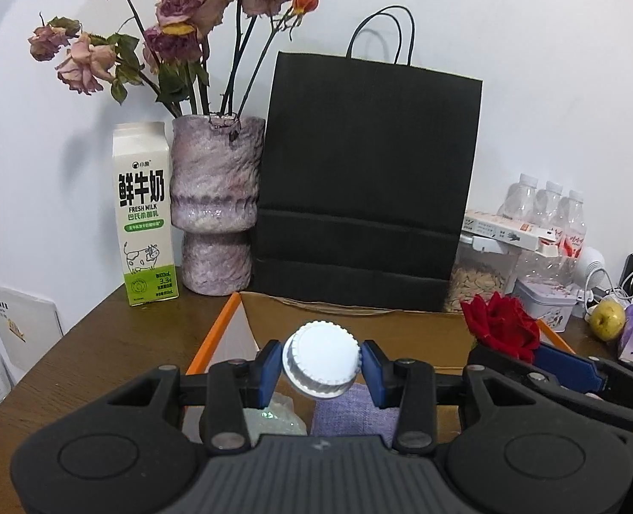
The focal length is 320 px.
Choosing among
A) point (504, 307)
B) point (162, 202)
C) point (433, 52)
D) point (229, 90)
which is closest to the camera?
point (504, 307)

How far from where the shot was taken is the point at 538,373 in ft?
0.333

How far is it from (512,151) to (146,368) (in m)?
0.600

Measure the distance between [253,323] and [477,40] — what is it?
1.760 ft

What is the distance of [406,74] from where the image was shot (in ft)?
1.053

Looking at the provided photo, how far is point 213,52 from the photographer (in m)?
0.414

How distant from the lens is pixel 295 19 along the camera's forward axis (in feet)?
0.720

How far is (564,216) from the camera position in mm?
445

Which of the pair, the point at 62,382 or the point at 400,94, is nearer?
the point at 62,382

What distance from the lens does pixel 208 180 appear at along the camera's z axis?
35.9 centimetres

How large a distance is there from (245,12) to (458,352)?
42.5cm

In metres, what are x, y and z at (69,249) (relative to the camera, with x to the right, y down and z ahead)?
(-0.539, -0.023, 0.541)

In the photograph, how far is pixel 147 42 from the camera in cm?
23.9

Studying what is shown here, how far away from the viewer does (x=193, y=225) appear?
374 mm

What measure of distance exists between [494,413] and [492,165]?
50.0cm

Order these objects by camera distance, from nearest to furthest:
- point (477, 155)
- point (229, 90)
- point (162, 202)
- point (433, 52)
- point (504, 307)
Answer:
1. point (504, 307)
2. point (229, 90)
3. point (162, 202)
4. point (433, 52)
5. point (477, 155)

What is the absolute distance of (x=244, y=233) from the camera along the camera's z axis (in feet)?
1.390

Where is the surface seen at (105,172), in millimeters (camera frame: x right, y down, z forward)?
(-395, -161, 486)

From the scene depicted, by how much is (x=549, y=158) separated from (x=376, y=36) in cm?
36.2

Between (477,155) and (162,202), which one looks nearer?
(162,202)

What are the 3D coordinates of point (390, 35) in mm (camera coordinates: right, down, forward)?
(111, -343, 395)

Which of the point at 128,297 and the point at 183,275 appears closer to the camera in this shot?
the point at 128,297

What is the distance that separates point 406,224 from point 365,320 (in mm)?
145
